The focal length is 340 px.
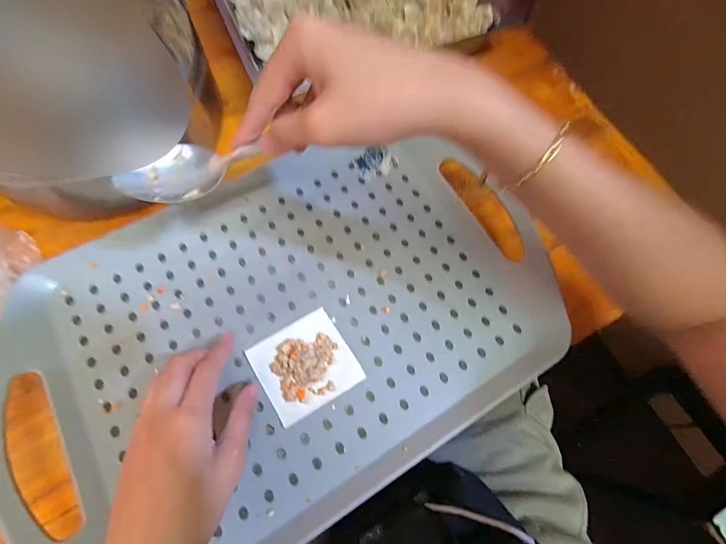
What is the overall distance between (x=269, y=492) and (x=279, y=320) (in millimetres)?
134

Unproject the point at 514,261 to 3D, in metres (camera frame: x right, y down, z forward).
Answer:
(0.145, -0.010, 0.324)

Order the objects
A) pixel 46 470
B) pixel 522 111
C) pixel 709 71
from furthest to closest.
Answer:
pixel 709 71 > pixel 46 470 > pixel 522 111

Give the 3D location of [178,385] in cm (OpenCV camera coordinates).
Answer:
(-12.6, 7.8, 23.3)

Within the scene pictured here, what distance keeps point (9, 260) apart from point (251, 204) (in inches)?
8.26

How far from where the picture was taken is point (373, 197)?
0.354 m

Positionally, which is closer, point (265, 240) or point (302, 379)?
point (302, 379)

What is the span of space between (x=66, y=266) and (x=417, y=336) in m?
0.327

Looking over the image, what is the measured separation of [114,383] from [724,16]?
26.94 inches

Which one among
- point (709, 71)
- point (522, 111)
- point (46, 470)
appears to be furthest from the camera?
point (709, 71)

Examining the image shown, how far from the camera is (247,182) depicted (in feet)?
1.150

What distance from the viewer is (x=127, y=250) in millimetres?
322

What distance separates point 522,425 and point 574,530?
11.8 centimetres

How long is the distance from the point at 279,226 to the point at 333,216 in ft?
0.177

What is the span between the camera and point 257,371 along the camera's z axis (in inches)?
11.50

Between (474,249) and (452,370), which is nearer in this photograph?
(452,370)

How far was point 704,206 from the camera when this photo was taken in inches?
15.78

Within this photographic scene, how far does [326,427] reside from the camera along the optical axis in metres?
0.281

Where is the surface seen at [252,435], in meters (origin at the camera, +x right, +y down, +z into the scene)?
(-0.090, 0.133, 0.277)

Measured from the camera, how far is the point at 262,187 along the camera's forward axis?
35.1cm

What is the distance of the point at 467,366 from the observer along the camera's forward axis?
0.300 metres

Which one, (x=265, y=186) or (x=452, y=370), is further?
(x=265, y=186)

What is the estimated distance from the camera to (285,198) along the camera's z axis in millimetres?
349
